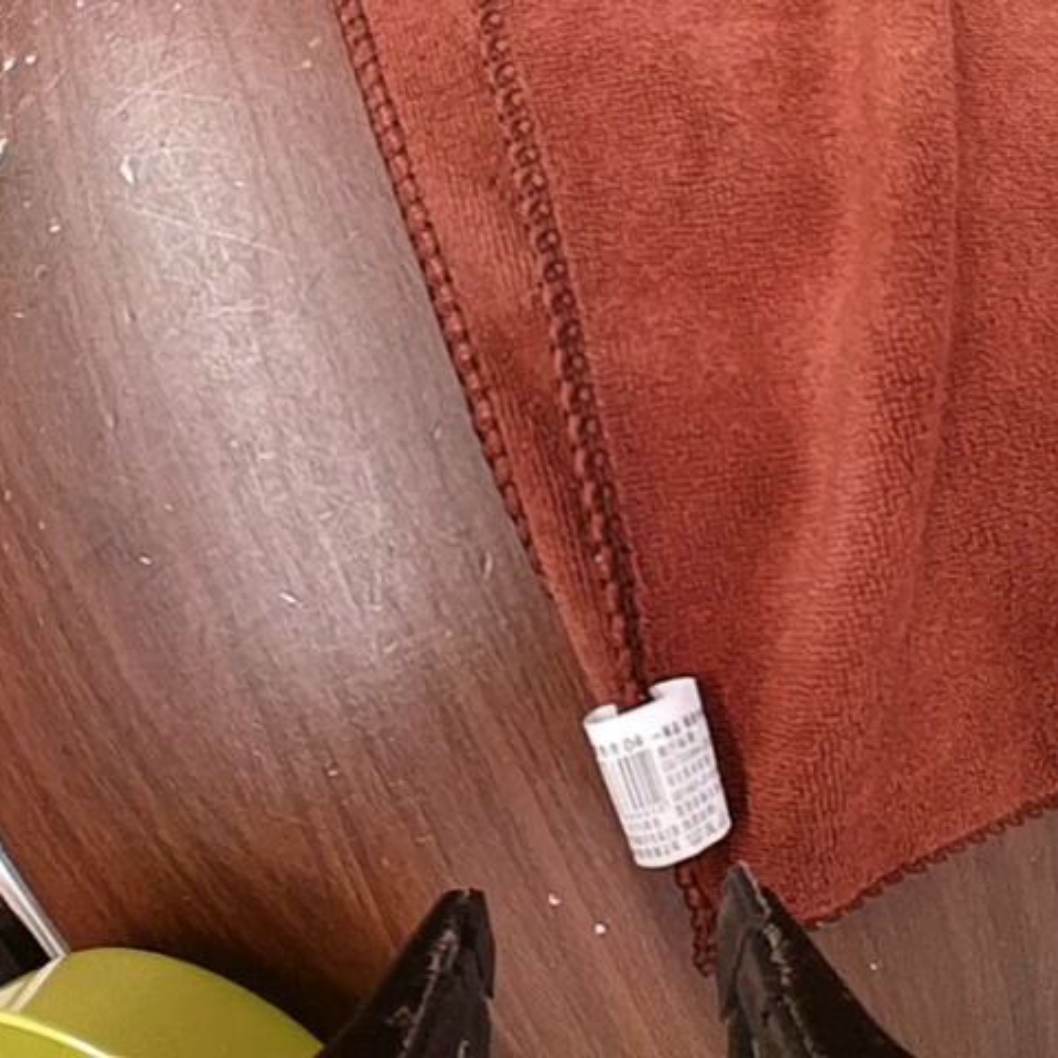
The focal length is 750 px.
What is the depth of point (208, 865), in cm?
13.5
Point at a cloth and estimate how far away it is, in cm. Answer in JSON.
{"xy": [821, 298], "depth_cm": 11.6}
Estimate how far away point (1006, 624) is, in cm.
12.5
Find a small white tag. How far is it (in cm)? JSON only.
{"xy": [655, 750], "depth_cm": 11.4}
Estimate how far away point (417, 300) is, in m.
0.12
